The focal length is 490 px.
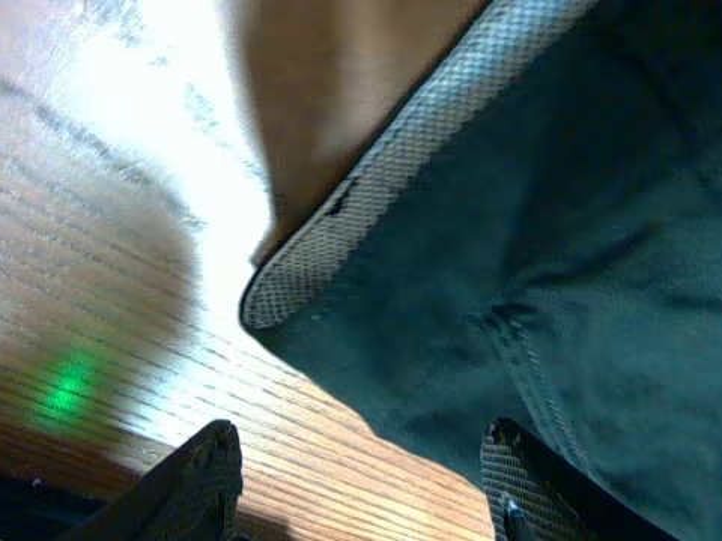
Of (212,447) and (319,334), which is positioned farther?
(319,334)

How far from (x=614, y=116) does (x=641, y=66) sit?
0.010 metres

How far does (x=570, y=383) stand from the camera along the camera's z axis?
0.483 feet

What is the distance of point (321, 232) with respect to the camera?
11.5 centimetres

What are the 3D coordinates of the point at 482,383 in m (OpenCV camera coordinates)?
(0.035, 0.033, 0.142)

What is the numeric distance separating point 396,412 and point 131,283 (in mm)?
82

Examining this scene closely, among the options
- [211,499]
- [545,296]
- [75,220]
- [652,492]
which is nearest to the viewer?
[211,499]

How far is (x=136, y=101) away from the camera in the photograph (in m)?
0.095

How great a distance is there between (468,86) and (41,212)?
0.312 ft

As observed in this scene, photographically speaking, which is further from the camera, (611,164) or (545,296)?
(545,296)

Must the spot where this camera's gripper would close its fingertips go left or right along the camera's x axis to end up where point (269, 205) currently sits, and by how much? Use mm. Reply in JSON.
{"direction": "left", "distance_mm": 20}

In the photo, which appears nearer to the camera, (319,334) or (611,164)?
(611,164)

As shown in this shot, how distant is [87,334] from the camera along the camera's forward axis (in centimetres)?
12.9

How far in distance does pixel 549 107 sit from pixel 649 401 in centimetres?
10.9

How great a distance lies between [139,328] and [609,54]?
0.127 meters

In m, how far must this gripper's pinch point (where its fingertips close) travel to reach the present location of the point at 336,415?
0.067

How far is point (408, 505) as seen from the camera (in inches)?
7.90

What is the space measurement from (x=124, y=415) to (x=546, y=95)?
0.478 feet

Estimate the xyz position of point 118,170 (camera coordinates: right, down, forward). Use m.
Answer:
(-0.051, -0.021, 0.103)

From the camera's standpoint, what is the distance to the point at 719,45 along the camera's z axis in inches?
3.77

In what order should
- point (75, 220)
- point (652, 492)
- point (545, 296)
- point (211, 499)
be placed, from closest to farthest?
point (211, 499) < point (75, 220) < point (545, 296) < point (652, 492)

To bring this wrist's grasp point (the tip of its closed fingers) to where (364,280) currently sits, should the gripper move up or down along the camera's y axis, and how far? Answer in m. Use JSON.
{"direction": "up", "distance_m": 0.031}

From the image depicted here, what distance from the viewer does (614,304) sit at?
0.133m

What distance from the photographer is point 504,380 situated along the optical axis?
14.2 cm

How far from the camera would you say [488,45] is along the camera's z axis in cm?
9.3

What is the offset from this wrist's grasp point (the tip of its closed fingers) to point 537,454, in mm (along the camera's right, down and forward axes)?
(28, -5, -20)

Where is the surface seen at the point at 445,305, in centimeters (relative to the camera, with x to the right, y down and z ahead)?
(2.3, 0.9, 13.1)
